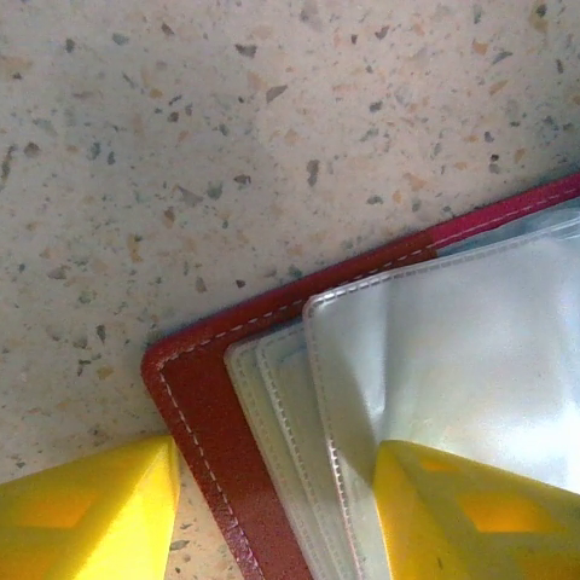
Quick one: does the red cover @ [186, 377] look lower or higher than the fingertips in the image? The red cover @ [186, 377] is higher in the image.
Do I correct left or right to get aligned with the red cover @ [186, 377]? The answer is left.
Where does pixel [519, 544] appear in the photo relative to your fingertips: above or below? In the photo, pixel [519, 544] is below the fingertips.
